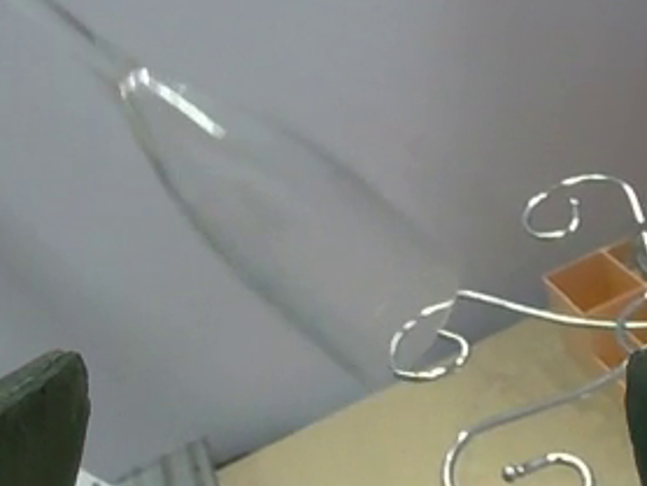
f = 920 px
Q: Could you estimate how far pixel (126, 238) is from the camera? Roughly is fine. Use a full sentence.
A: Measured from the camera, pixel (126, 238) is 88 cm away.
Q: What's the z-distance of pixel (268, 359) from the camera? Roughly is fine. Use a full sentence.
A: Pixel (268, 359) has a depth from the camera of 96 cm.
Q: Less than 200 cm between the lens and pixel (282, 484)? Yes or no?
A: yes
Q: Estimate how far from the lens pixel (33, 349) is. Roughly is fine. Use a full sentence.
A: The camera sees pixel (33, 349) at a depth of 90 cm.
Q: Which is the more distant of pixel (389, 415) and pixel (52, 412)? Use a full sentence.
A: Between pixel (389, 415) and pixel (52, 412), the object deeper in the scene is pixel (389, 415).
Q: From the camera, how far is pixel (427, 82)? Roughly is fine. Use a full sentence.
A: Measured from the camera, pixel (427, 82) is 89 cm away.
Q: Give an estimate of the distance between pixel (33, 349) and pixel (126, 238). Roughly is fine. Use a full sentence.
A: Taking depth into account, pixel (33, 349) and pixel (126, 238) are 15 cm apart.
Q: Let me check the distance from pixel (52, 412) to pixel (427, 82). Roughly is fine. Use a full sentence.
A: As the crow flies, pixel (52, 412) to pixel (427, 82) is 79 cm.
